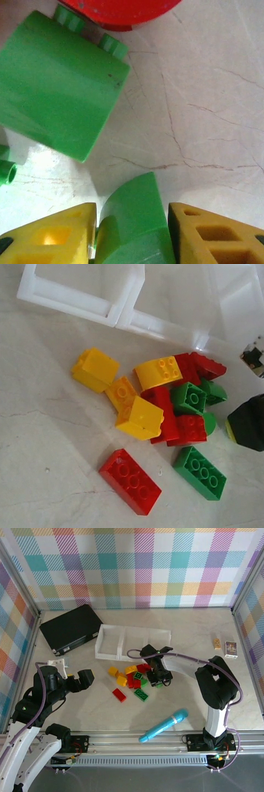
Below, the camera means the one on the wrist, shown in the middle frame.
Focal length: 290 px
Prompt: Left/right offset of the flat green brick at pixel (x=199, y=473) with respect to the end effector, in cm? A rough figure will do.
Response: 10 cm to the right or so.

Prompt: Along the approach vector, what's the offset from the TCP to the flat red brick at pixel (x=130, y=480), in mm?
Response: Approximately 150 mm.

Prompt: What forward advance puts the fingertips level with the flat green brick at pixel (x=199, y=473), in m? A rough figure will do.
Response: Looks like 0.19 m.

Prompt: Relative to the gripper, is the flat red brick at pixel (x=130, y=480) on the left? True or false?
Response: False.

